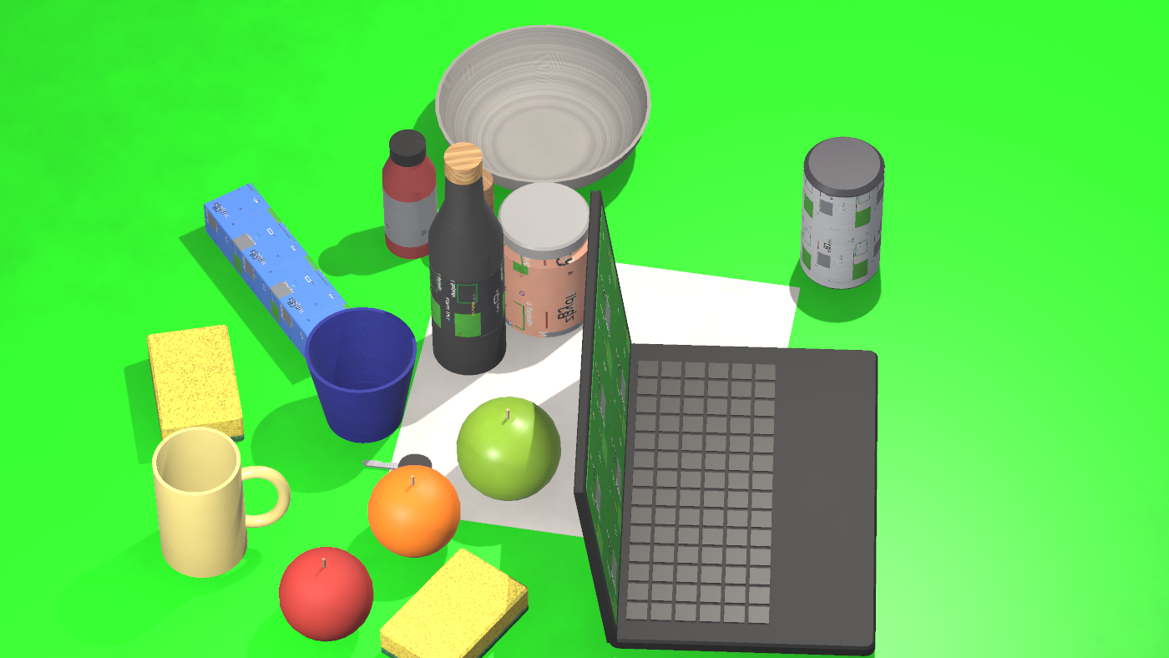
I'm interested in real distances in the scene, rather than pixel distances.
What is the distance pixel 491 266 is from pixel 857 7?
0.526 meters

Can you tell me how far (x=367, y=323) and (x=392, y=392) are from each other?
0.250 ft

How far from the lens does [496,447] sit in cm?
412.3

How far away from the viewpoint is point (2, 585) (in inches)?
162.43

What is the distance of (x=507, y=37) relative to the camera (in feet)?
14.564

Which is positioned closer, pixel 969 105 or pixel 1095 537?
pixel 1095 537

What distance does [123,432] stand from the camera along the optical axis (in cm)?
422.6

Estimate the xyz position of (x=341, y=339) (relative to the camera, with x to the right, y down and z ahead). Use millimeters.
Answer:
(-195, 8, 4219)

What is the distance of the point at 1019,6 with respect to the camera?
14.863 feet

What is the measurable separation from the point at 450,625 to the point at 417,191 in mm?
408

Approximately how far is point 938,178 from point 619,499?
0.459 m

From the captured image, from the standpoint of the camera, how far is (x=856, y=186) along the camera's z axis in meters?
4.231

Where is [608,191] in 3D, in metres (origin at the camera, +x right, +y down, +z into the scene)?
(0.020, -0.115, 4.393)

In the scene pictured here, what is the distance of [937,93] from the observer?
4.463 metres

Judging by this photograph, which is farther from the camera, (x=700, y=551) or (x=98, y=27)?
(x=98, y=27)

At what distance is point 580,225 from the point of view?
4.219 meters

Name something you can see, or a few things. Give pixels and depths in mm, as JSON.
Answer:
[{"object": "sponge", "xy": [456, 612], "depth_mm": 4071}, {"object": "jar", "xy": [544, 258], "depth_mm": 4211}]
